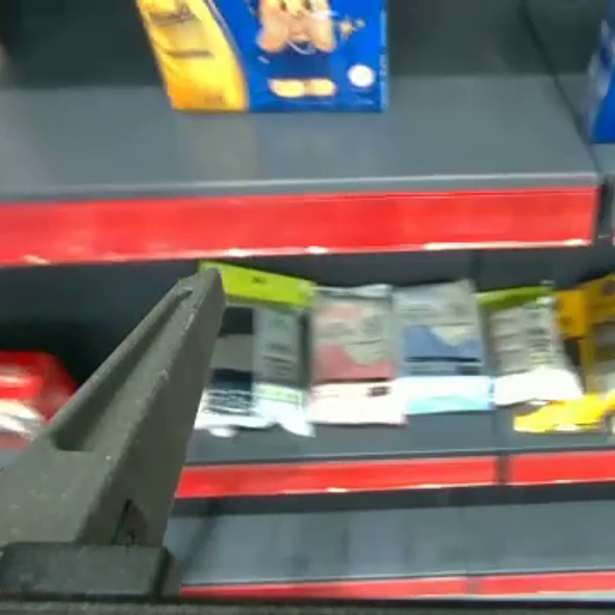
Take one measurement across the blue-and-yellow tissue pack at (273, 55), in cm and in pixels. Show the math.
Physical size ≈ 16.2 cm
Edge pixels: (156, 55), (385, 55)
Apparent size = 385 − 156 = 229 px
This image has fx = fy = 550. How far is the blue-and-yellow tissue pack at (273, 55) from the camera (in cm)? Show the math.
Distance from the camera = focal length × physical size / apparent size = 550 × 16.2 / 229 = 38.9 cm
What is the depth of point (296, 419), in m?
0.73
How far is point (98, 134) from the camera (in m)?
0.41
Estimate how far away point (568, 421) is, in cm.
76.4
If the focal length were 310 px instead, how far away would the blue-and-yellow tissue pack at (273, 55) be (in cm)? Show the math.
Distance from the camera = focal length × physical size / apparent size = 310 × 16.2 / 229 = 21.9 cm
